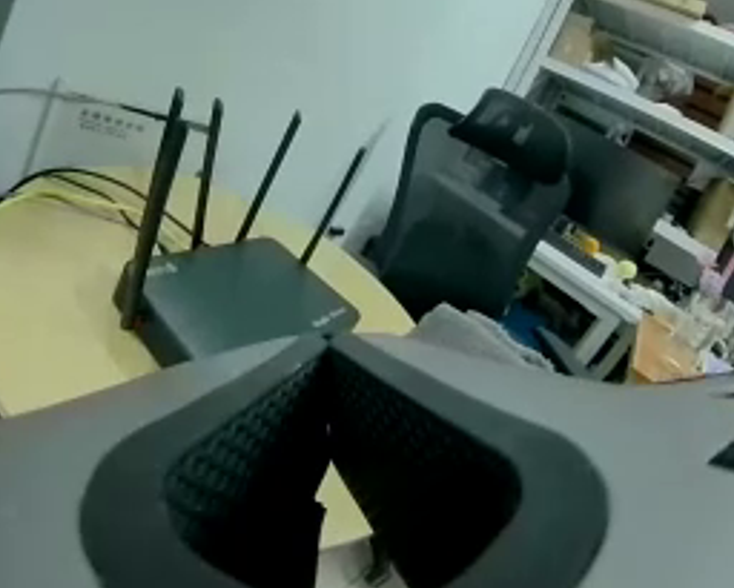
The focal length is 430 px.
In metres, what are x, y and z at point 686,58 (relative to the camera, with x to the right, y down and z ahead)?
(1.837, -1.122, 1.889)

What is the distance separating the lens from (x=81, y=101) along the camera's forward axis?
53.3 centimetres

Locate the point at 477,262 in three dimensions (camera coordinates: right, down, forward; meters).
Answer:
(0.313, -0.080, 1.254)

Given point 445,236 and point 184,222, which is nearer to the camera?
point 184,222

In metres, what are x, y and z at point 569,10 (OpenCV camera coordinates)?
(1.083, -1.340, 1.769)

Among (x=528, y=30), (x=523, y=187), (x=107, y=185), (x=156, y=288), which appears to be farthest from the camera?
(x=528, y=30)

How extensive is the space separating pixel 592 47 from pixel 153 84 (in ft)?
6.951

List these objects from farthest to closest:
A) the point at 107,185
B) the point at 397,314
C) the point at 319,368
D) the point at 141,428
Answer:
the point at 397,314 → the point at 107,185 → the point at 319,368 → the point at 141,428

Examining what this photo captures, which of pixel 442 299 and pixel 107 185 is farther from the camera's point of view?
pixel 442 299

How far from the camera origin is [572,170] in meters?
1.754

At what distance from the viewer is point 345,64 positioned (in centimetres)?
86.9

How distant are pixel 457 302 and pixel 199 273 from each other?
0.934 m

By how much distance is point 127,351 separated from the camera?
389 millimetres

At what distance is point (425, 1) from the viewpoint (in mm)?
904

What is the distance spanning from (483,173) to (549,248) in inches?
24.74

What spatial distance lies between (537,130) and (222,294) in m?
0.977

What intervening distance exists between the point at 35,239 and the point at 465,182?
1028 mm

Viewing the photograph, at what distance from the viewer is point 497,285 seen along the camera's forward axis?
129.2 centimetres

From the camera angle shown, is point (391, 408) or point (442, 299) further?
point (442, 299)

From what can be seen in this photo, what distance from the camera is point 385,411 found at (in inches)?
3.74

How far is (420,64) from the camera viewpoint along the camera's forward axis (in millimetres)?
1054

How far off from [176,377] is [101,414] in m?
0.019

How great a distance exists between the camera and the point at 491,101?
3.380ft
